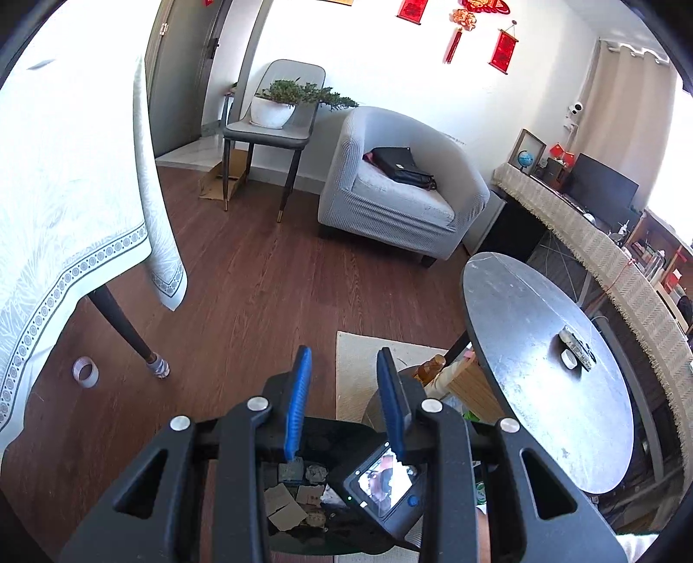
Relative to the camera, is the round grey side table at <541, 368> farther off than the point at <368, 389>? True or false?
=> False.
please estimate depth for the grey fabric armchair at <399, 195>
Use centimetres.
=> 105 centimetres.
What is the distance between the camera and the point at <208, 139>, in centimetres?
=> 208 centimetres.
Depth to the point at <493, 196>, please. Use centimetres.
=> 148 centimetres.
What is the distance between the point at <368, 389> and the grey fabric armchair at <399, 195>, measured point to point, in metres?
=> 0.77 metres.
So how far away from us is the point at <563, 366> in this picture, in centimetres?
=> 26 centimetres.
